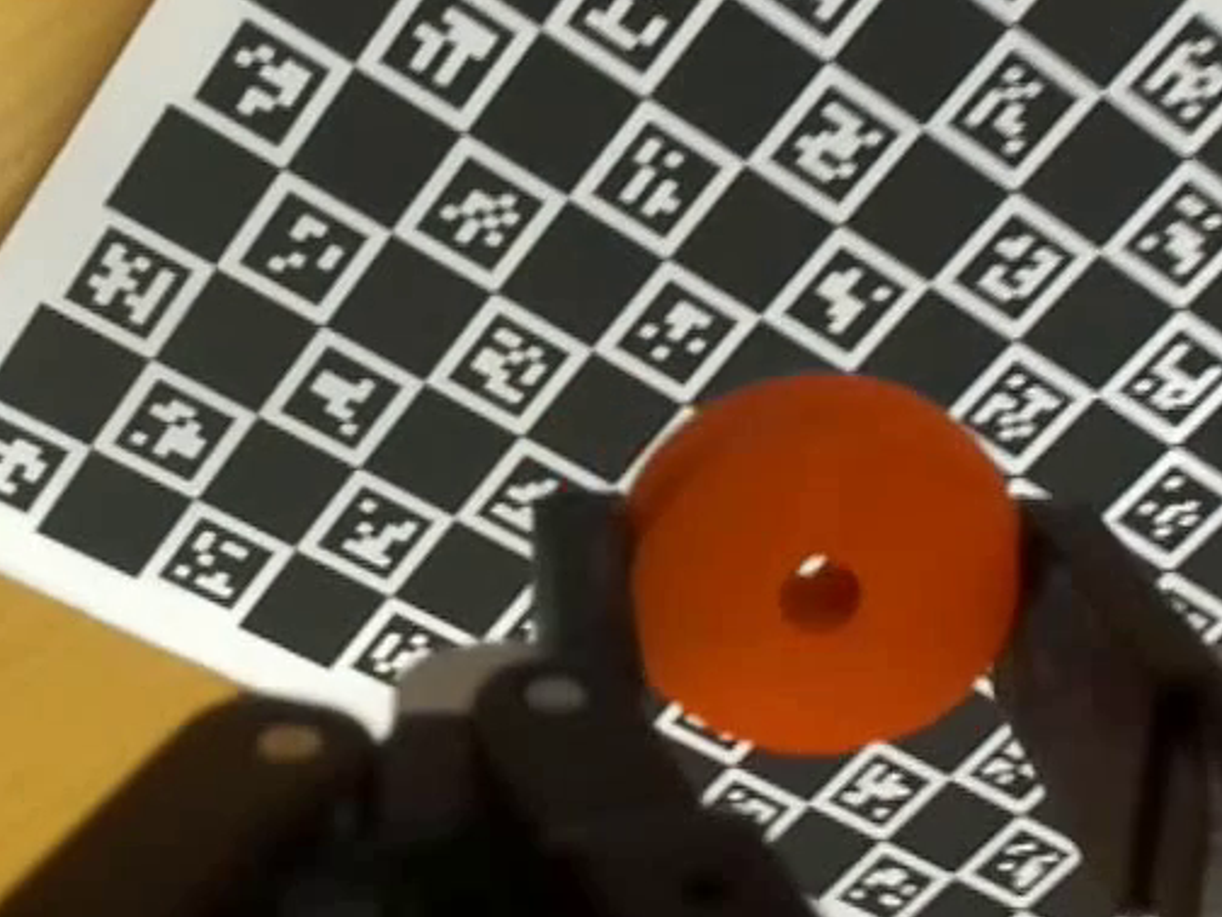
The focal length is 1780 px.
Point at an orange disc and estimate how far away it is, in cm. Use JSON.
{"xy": [818, 505], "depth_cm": 15.7}
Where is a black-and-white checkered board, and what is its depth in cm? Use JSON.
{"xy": [711, 61], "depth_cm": 26.8}
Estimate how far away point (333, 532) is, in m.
0.307
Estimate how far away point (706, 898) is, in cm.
9.6
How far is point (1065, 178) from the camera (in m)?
0.283
